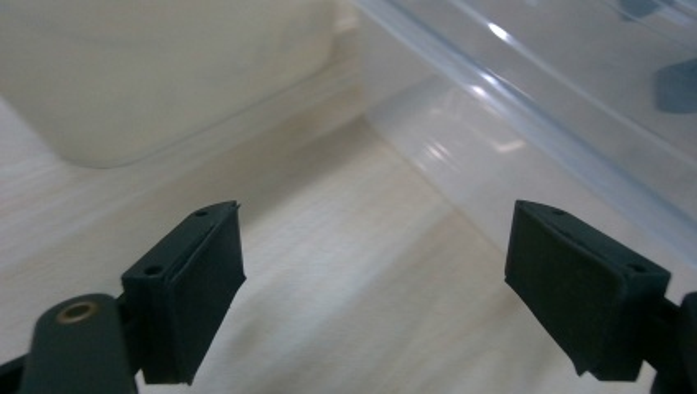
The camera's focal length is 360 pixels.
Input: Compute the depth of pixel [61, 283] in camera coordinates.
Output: Approximately 12 cm.
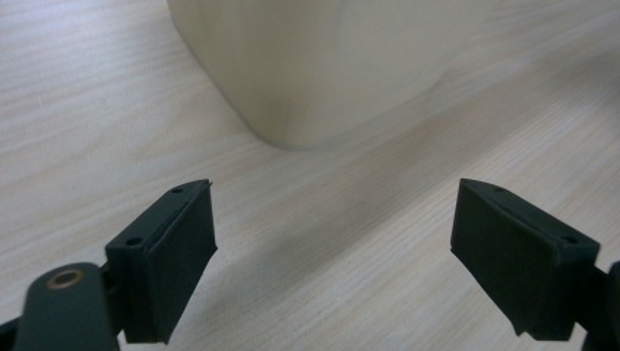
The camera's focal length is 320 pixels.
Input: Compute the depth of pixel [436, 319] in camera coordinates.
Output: Approximately 14 cm.
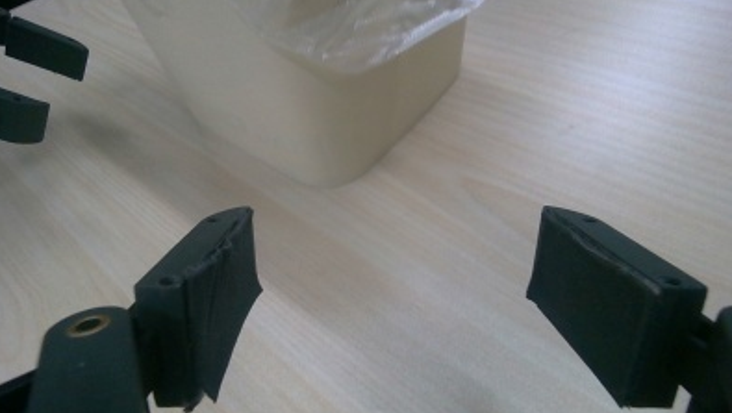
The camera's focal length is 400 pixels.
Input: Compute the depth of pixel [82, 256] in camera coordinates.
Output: Approximately 21 cm.
